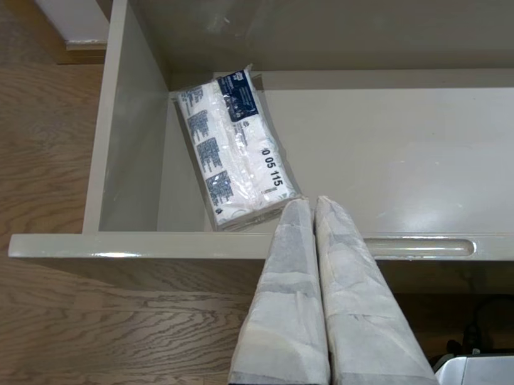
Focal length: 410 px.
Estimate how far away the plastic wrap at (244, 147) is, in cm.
50.1
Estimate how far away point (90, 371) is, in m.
0.866
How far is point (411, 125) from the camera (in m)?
0.542
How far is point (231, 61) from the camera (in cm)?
54.7
